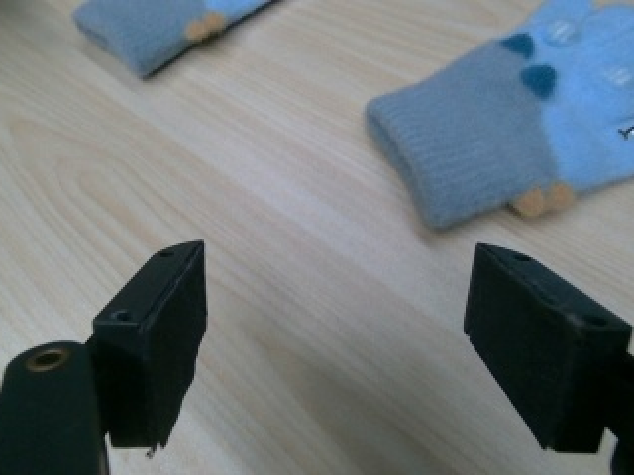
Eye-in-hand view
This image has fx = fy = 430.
[request] How far off is point column 62, row 369 from point column 48, row 143?
a) 75mm
b) 17mm
c) 35mm
d) 157mm
[reply] d)
[request] the depth at point column 62, row 369?
a) 20mm
b) 29mm
c) 41mm
d) 58mm
[reply] d)
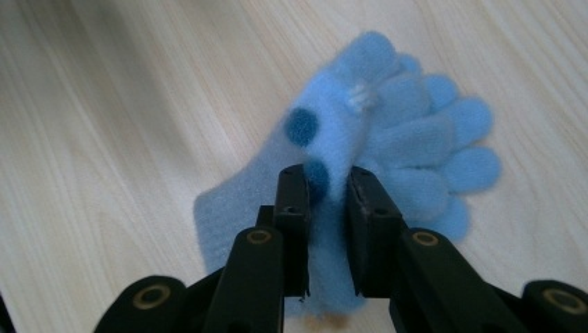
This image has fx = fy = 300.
[request] How far off is point column 472, row 149 from point column 434, row 129?
a) 43mm
b) 75mm
[reply] a)
[request] the depth at point column 171, row 72?
a) 163mm
b) 289mm
c) 92mm
d) 511mm
[reply] a)
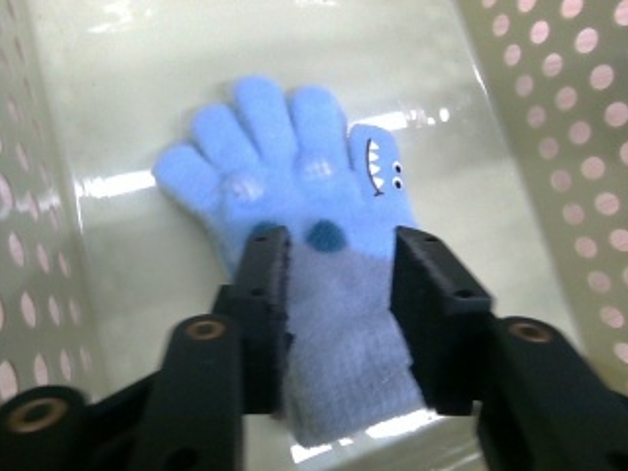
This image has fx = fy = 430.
[request] How far off is point column 261, row 281 from point column 418, row 177?
a) 89mm
b) 133mm
c) 201mm
[reply] b)
[request] the depth at point column 261, row 281?
a) 165mm
b) 79mm
[reply] b)
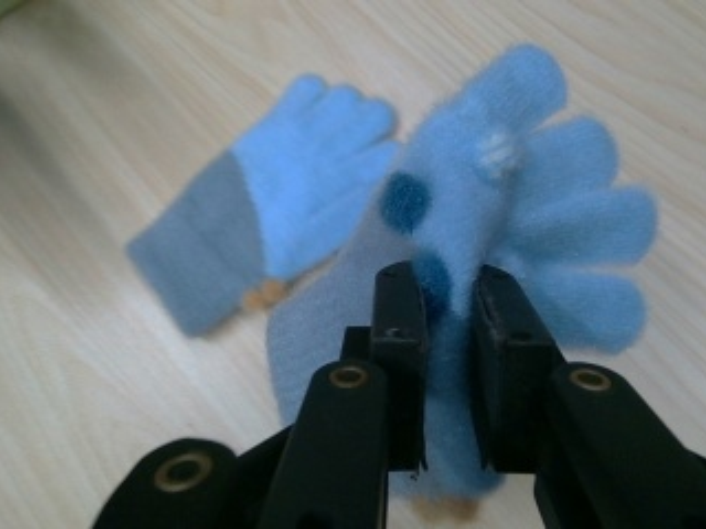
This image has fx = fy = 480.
[request] How far off is point column 144, row 166 from point column 287, row 38?
a) 99mm
b) 153mm
c) 64mm
[reply] a)
[request] the depth at point column 126, row 303?
a) 64mm
b) 98mm
c) 150mm
d) 230mm
[reply] d)
